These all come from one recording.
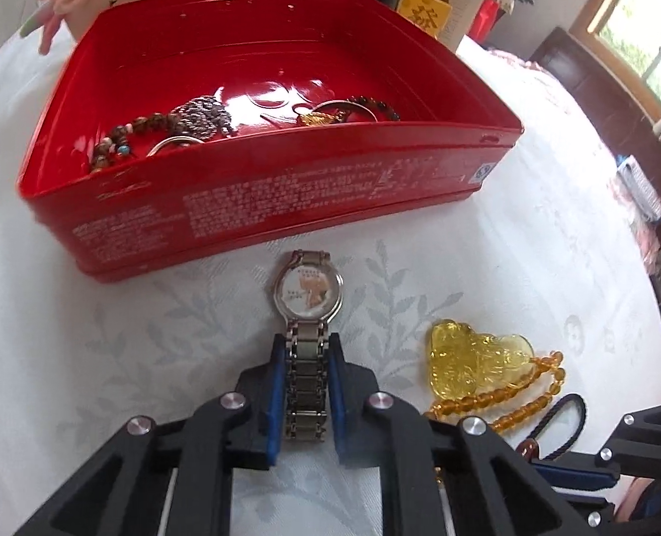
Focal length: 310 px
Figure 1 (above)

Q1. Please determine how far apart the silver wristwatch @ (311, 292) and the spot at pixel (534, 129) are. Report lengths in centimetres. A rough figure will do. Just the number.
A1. 38

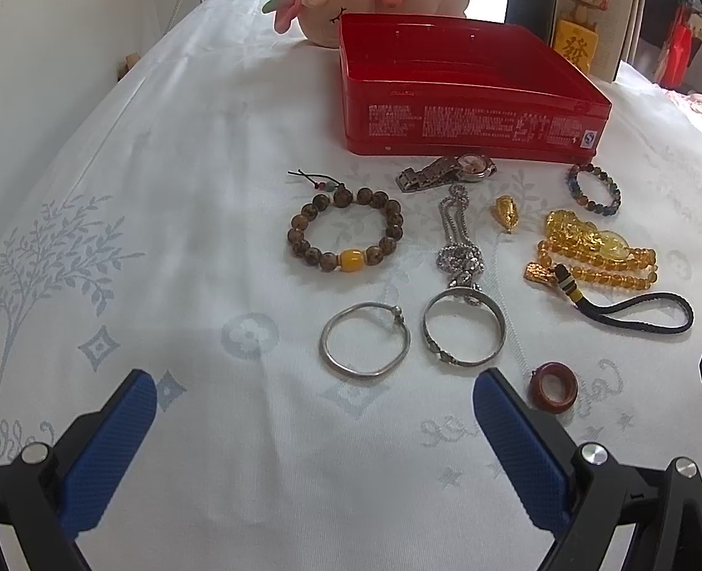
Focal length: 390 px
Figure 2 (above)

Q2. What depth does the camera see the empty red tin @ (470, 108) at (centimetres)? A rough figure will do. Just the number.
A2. 27

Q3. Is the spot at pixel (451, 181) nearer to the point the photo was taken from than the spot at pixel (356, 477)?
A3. nope

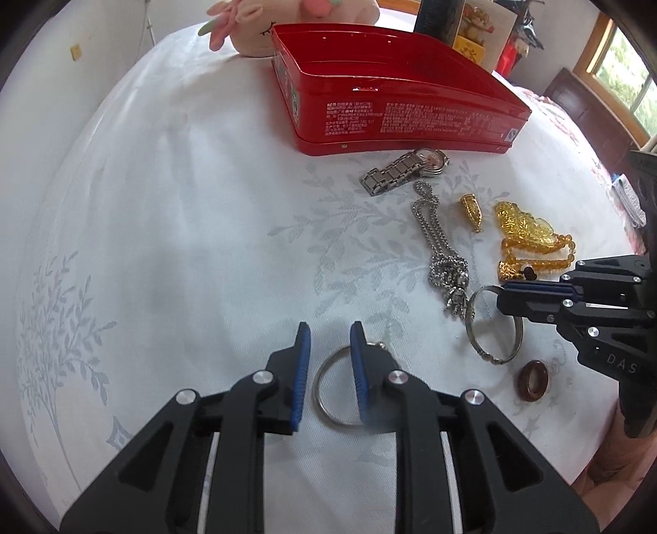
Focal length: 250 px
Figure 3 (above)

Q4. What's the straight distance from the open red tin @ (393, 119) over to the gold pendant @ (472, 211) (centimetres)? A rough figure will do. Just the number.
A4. 9

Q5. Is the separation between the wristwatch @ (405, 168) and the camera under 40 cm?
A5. yep

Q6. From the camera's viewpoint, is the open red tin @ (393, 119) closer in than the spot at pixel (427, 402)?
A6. nope

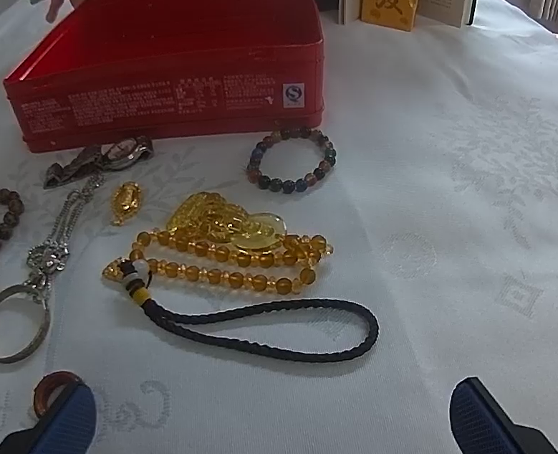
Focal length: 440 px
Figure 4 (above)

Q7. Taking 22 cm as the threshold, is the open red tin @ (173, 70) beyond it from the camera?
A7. yep

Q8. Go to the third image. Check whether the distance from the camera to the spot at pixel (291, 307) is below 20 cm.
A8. yep

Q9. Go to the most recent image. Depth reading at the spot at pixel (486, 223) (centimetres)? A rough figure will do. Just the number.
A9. 25

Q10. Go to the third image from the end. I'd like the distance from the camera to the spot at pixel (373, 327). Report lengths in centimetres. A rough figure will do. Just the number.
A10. 22

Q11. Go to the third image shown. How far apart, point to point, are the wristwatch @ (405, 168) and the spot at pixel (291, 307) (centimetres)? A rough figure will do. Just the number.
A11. 13

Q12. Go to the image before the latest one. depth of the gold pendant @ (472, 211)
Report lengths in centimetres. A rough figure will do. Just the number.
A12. 17

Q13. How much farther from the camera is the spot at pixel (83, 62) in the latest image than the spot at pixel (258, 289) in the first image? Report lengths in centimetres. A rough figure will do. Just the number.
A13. 30

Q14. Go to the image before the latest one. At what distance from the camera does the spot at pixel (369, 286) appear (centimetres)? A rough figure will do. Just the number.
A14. 14

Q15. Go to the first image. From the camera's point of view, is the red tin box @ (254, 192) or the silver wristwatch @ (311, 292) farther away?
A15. silver wristwatch

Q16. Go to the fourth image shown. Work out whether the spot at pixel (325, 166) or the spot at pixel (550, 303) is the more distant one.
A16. spot at pixel (325, 166)

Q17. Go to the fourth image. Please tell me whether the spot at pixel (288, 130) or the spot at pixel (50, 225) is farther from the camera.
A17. spot at pixel (288, 130)

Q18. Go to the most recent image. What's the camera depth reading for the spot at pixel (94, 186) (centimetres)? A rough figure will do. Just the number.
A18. 29

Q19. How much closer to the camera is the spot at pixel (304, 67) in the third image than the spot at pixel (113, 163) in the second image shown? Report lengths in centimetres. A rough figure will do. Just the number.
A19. 6

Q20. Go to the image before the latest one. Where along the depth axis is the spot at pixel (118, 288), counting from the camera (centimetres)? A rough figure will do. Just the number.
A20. 13

